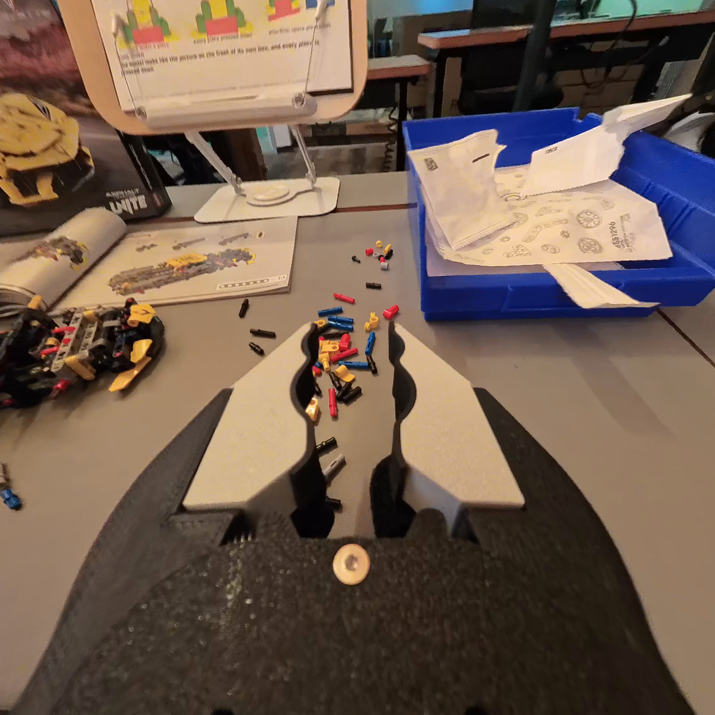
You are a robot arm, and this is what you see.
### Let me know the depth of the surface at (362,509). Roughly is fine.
17 cm

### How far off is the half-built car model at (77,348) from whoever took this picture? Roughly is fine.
25 cm

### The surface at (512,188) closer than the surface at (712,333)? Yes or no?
no

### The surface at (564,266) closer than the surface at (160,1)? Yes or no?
yes

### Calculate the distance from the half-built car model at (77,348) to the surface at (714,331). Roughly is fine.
51 cm

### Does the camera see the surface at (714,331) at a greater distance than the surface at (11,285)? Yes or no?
no

